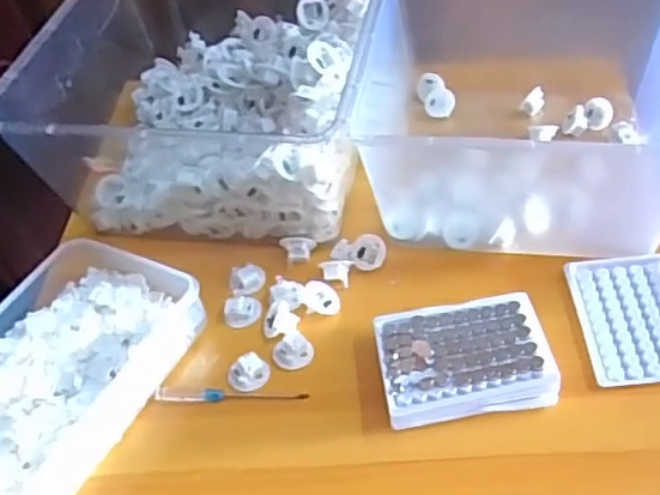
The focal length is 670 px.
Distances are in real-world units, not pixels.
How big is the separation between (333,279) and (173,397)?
0.547ft

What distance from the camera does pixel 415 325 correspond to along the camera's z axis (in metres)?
0.54

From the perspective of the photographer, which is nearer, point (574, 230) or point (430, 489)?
point (430, 489)

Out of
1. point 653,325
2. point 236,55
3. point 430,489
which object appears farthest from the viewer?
point 236,55

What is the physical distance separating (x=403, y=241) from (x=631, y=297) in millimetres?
211

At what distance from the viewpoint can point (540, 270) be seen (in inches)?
23.29

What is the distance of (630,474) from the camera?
0.46m

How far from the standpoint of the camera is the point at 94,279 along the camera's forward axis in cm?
62.0

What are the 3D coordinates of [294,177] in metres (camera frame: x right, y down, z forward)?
(-0.028, -0.056, 0.574)

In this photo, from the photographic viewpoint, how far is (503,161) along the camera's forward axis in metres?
0.66

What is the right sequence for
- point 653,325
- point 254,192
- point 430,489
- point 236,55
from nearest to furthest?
point 430,489 < point 653,325 < point 254,192 < point 236,55

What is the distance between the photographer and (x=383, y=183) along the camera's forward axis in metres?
0.65

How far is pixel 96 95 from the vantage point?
2.423ft

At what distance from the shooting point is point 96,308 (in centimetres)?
59.8

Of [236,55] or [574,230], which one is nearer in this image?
[574,230]

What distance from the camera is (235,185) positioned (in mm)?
594

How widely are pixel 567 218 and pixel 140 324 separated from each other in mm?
391

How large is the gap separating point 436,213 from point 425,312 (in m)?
0.12

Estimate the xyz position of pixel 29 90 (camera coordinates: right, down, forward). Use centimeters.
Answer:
(-25.6, -13.3, 64.1)

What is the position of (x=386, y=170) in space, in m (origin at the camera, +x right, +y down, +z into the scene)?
(0.056, -0.073, 0.660)

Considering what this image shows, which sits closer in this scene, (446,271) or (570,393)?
(570,393)

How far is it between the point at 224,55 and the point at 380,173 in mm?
214

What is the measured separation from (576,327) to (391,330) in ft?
0.52
